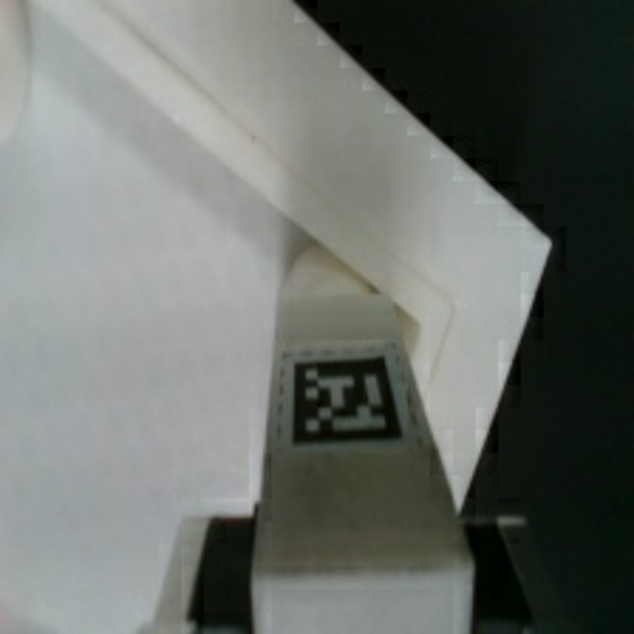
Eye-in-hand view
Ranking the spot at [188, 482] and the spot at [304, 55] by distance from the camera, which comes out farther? the spot at [188, 482]
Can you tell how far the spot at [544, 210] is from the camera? about 15.1 cm
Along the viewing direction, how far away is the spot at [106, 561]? about 16.1 cm
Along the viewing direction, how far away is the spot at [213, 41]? about 10.7 cm
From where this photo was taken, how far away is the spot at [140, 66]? about 10.8 cm
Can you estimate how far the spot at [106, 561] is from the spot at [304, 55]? about 12.4 cm
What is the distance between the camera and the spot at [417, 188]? about 11.8 cm
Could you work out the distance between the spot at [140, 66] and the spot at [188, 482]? about 8.3 cm
